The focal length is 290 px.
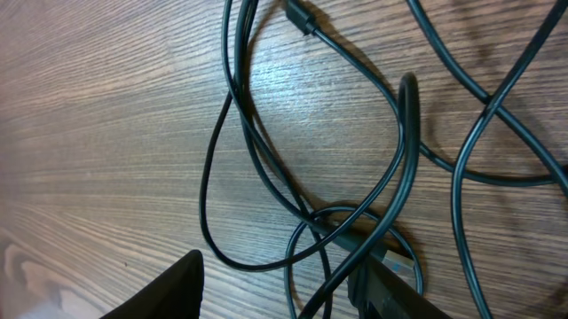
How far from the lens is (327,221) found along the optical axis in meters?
0.16

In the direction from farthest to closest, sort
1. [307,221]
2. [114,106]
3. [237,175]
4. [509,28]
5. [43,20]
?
[43,20] → [114,106] → [237,175] → [307,221] → [509,28]

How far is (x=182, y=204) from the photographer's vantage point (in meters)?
0.22

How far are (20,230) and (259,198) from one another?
45.2cm

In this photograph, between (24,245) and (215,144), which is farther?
(24,245)

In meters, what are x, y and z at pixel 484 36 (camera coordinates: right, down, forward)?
(0.077, -0.046, 0.108)

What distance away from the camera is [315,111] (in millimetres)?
148

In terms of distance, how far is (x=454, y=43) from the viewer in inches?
4.44

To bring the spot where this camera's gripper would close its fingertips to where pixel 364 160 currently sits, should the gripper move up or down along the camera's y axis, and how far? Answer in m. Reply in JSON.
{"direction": "up", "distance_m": 0.034}

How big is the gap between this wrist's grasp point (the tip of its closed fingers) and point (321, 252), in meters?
0.07

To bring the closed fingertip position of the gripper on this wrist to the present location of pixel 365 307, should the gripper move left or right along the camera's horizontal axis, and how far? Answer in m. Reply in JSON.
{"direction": "right", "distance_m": 0.024}

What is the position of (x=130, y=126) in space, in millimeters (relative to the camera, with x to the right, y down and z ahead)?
(-122, -27, 232)

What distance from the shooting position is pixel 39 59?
29.2cm

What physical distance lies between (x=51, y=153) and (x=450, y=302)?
1.274 feet

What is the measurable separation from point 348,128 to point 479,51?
0.06m

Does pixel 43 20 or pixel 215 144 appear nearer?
pixel 215 144

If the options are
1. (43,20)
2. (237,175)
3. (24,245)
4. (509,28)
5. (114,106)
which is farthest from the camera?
(24,245)

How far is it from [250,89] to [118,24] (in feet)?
0.44

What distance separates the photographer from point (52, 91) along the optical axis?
29.0 cm

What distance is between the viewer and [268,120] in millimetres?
164

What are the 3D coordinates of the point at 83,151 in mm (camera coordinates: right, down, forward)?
(-193, -8, 280)

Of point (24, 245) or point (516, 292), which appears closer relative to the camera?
point (516, 292)

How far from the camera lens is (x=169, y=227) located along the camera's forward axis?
0.756ft

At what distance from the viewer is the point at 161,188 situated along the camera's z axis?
22.6 centimetres

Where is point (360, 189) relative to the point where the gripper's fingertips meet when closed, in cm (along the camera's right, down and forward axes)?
(4.0, -2.0, 4.9)

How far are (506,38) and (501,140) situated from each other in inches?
1.49

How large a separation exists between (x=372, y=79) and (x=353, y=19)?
29 mm
